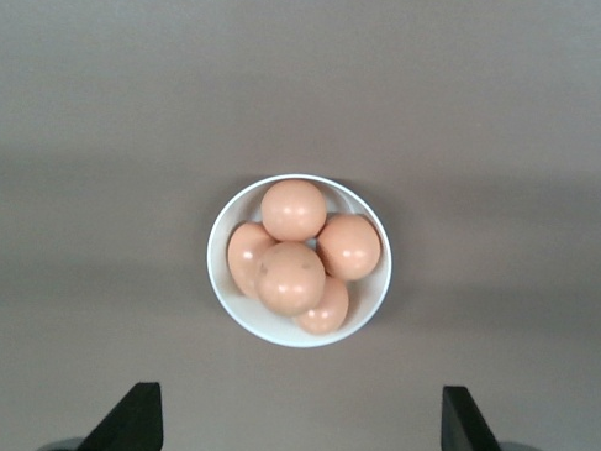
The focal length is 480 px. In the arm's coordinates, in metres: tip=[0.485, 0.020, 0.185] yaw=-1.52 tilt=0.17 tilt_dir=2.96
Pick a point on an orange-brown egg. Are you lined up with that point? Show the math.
Orange-brown egg: pixel (291, 276)
Where the gripper would land: (326, 252)
Offset right in the picture: about -0.019 m
Offset up in the picture: about -0.003 m
Picture right, in the arm's axes = (cos(yaw), sin(yaw)) = (cos(-1.52), sin(-1.52)) = (0.051, -0.999)
Picture up, in the arm's axes = (-sin(yaw), cos(yaw)) = (0.999, 0.051)
Move = offset right * picture right + offset up * picture up = -0.019 * (0.051, -0.999) + (-0.003) * (0.999, 0.051) = (-0.004, 0.019) m
New position = tip + move = (0.485, 0.020) + (-0.004, 0.019) = (0.481, 0.039) m
Distance to move = sqrt((-0.004)^2 + 0.019^2) = 0.019 m
Lined up (within 0.02 m)? 0.019 < 0.02, so yes
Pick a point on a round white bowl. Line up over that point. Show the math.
Round white bowl: pixel (273, 328)
Where the gripper would land: (326, 252)
Offset right in the picture: about -0.039 m
Offset up in the picture: about -0.059 m
Picture right, in the arm's axes = (cos(yaw), sin(yaw)) = (cos(-1.52), sin(-1.52)) = (0.051, -0.999)
Picture up, in the arm's axes = (-sin(yaw), cos(yaw)) = (0.999, 0.051)
Move = offset right * picture right + offset up * picture up = -0.039 * (0.051, -0.999) + (-0.059) * (0.999, 0.051) = (-0.061, 0.036) m
New position = tip + move = (0.485, 0.020) + (-0.061, 0.036) = (0.424, 0.056) m
Distance to move = sqrt((-0.061)^2 + 0.036^2) = 0.071 m
Already lined up (within 0.02 m)? 0.071 >= 0.02, so no
